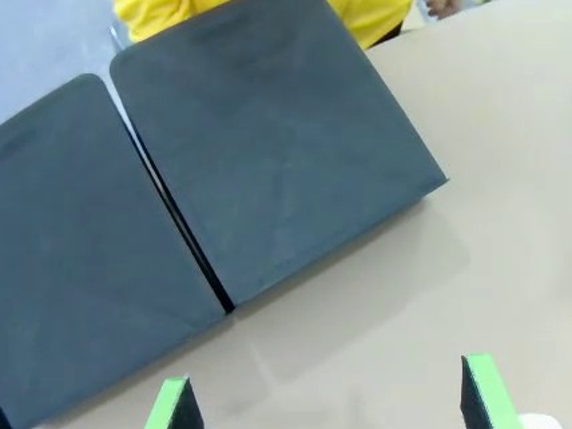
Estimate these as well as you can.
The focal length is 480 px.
Q1. Could you estimate how far the spot at (321,174) is from the camera in cm? A rough figure will do. Answer in JSON.
A1. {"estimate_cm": 40}

Q2. How far does the camera sit from the spot at (527,251) in cm? A rough figure will do. Answer in JSON.
A2. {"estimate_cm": 44}

Q3. From where the camera stands, is the spot at (74,59) or the spot at (333,406) closer? Answer in JSON.
A3. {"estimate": "spot at (333,406)"}

Q4. Relative to the camera, is the spot at (2,298) farther off than the spot at (389,259)? Answer in JSON.
A4. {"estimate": false}

